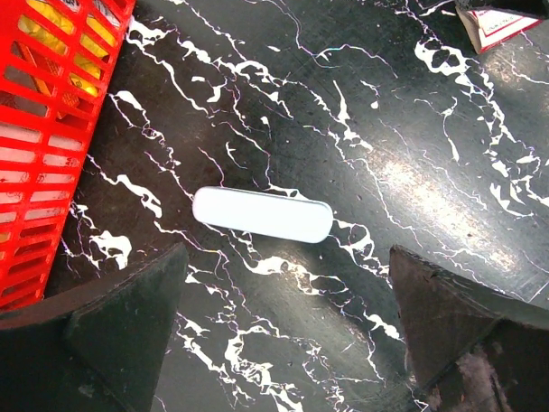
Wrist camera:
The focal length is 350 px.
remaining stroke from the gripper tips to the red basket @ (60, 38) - 148 millimetres
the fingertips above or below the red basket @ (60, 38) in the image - below
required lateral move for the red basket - left
